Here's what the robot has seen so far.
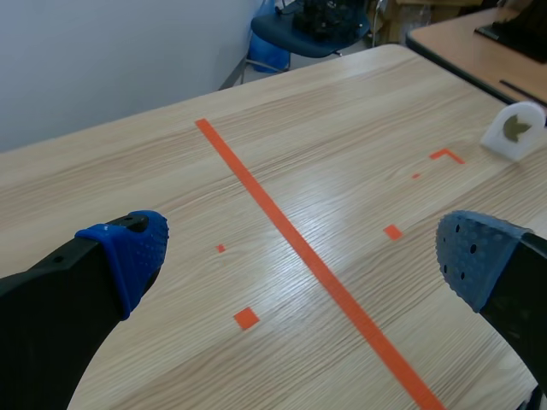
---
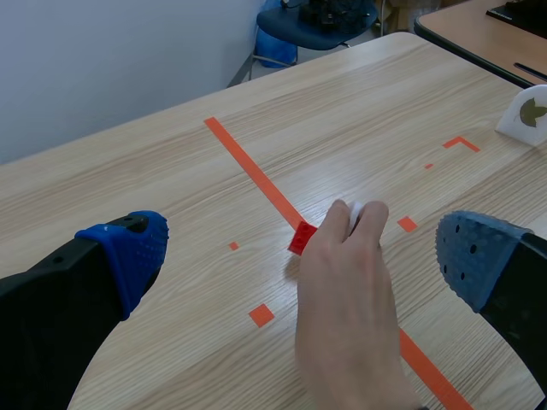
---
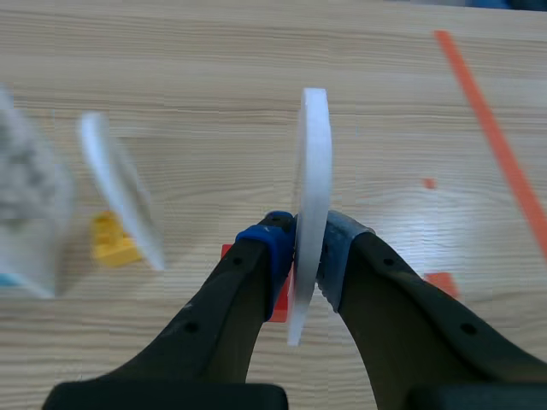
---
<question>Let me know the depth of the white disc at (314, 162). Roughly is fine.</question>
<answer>4 inches</answer>
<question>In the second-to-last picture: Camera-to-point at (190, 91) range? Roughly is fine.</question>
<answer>55 inches</answer>
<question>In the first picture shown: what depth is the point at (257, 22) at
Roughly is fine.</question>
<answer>60 inches</answer>
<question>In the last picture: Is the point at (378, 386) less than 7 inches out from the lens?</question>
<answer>yes</answer>
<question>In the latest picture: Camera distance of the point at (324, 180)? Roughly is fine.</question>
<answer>4 inches</answer>
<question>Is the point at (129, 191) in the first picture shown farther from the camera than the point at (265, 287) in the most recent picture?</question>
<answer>yes</answer>
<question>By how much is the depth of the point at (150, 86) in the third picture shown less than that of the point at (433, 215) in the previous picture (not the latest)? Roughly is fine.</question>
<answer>5 inches</answer>
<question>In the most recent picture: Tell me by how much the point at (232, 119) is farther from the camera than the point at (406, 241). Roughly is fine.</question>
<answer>2 inches</answer>
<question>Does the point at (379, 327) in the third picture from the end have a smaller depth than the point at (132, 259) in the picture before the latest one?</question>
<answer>no</answer>
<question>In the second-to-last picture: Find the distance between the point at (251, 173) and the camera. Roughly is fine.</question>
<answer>19 inches</answer>
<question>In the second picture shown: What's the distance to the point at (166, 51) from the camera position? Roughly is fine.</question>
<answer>45 inches</answer>
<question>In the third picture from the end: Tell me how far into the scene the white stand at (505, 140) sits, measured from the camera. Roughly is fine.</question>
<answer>21 inches</answer>
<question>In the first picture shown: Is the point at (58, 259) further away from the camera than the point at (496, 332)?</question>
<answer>no</answer>
